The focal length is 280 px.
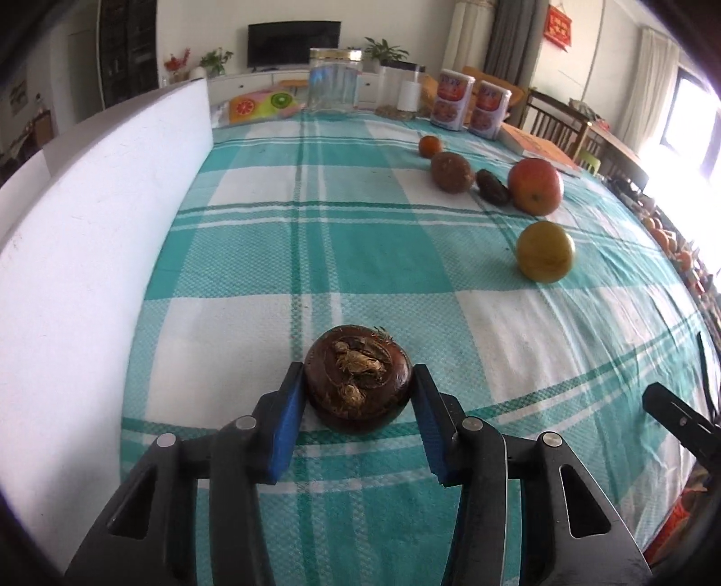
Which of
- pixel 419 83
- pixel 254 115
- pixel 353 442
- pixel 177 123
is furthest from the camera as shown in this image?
pixel 419 83

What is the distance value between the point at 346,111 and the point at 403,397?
1.526 feet

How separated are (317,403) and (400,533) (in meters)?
0.07

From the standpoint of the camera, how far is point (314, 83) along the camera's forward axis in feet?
1.17

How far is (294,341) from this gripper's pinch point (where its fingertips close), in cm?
3.5

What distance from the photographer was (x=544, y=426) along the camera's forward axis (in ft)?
0.38

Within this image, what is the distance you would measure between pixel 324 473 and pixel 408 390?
5.1cm

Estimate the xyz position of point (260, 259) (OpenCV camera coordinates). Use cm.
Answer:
(-6.3, -2.5, 17.2)

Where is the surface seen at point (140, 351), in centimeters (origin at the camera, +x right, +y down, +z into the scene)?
(-12.1, 3.0, 11.9)

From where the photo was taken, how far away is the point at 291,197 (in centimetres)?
21.9

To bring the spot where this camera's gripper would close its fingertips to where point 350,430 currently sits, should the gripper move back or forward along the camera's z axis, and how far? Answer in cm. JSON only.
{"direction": "back", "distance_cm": 2.9}

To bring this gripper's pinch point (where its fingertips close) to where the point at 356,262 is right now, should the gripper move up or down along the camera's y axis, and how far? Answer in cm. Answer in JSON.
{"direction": "up", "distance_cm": 5.8}

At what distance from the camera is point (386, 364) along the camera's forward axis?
0.342 ft

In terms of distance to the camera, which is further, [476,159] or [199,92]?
[476,159]

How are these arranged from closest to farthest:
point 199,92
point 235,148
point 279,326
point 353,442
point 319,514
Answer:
point 319,514 < point 353,442 < point 279,326 < point 199,92 < point 235,148

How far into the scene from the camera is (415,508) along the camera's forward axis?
0.09 metres

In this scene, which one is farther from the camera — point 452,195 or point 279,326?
point 452,195

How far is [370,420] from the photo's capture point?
0.320ft

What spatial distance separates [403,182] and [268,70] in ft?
8.88

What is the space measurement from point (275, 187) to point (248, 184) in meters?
0.03

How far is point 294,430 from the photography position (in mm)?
90

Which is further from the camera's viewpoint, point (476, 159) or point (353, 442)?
point (476, 159)

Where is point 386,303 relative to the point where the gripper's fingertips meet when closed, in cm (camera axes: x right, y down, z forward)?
(1.7, -3.2, 3.0)

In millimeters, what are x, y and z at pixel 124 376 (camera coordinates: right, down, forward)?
(-126, 42, 107)

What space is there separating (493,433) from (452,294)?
112mm

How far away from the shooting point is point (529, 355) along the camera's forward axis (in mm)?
145

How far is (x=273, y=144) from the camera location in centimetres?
29.8
